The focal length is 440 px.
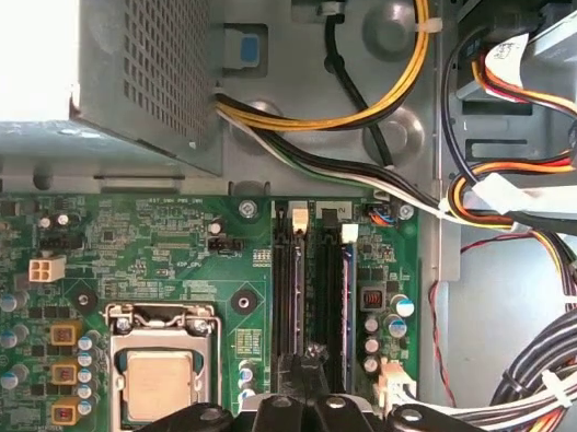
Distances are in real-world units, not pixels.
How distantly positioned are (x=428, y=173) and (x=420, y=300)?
61 mm

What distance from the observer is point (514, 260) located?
218 mm

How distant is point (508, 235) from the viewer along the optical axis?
214 millimetres

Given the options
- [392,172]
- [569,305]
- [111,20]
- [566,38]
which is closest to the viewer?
[111,20]

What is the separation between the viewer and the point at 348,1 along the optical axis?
0.682ft

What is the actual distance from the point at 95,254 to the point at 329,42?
0.15 m

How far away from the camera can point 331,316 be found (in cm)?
18.8

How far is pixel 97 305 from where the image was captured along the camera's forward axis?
200 mm

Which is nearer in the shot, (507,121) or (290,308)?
(290,308)

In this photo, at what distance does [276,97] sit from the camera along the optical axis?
21.0cm

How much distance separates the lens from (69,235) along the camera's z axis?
0.648ft

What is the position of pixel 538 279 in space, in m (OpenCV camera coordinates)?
(0.124, 0.031, 0.219)

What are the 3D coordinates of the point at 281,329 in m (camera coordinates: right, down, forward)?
(-0.003, 0.049, 0.189)

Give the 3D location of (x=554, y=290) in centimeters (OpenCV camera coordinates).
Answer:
(13.2, 3.7, 21.9)

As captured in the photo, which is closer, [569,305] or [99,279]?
[569,305]

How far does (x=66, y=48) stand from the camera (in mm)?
58

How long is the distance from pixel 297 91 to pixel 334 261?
85mm

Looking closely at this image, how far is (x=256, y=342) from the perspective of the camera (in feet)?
0.66

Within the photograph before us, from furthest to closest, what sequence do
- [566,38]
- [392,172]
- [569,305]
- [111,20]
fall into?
1. [392,172]
2. [569,305]
3. [566,38]
4. [111,20]

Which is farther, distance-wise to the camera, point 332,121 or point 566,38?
point 332,121

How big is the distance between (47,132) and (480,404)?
0.23 metres

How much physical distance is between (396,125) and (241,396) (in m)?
0.15

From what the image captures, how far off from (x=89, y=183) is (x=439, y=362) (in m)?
0.18
